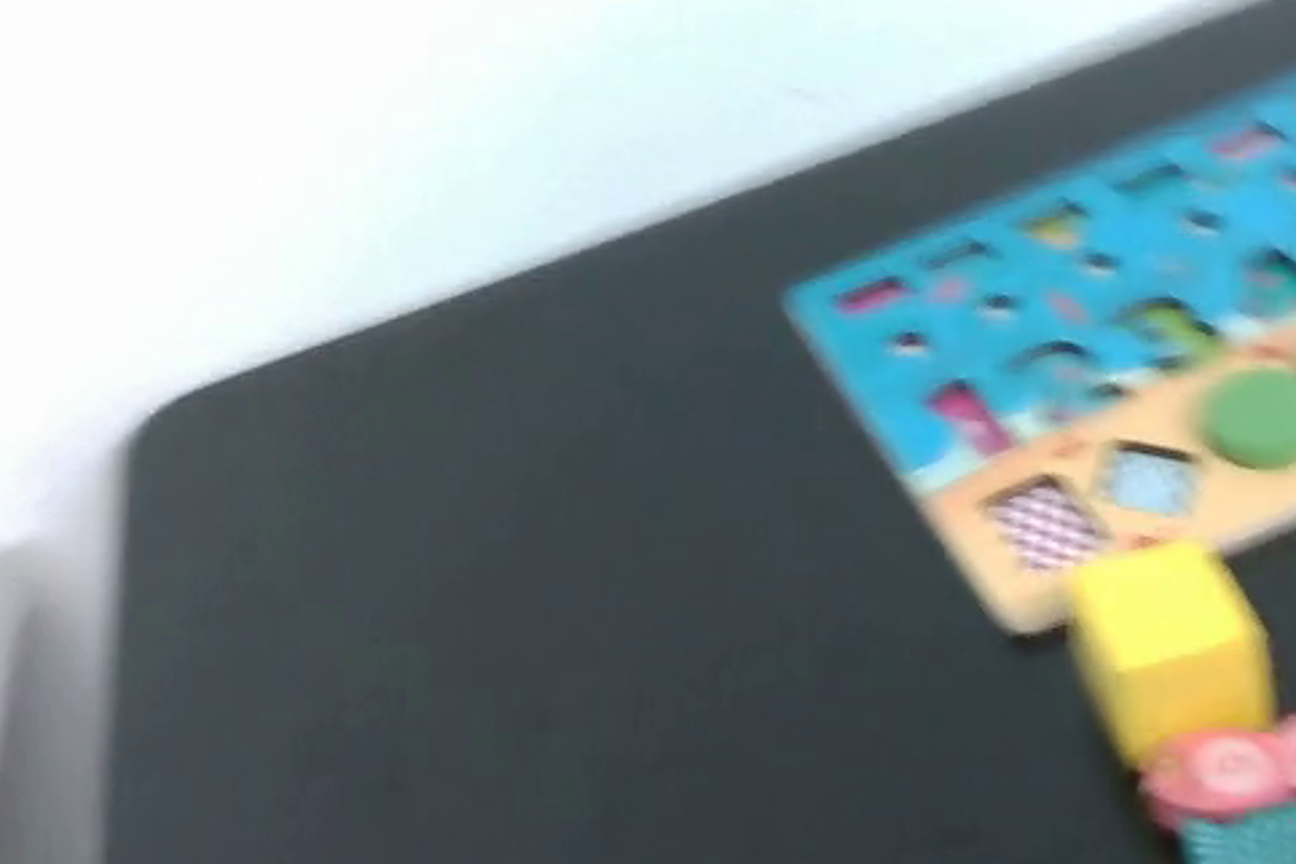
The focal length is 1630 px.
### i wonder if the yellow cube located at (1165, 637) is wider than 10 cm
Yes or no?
no

